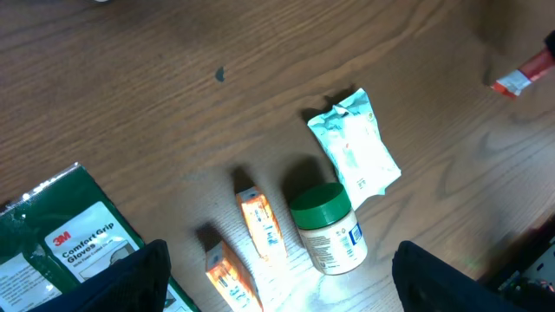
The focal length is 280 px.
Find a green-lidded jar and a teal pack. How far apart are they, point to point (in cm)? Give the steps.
Green-lidded jar: at (323, 212), depth ≈ 28.7 cm
Teal pack: at (345, 130), depth ≈ 32.7 cm
Gap across the image ≈ 9.3 cm
Depth gap = 32.7 - 28.7 = 4.0 cm
Straight-line distance = √(gap across the image² + depth gap²) = √(9.3² + 4.0²) = 10.1 cm
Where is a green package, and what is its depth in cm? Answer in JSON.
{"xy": [68, 235], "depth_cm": 27.5}
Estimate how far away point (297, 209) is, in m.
0.302
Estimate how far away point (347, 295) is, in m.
0.377
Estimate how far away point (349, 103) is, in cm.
33.9
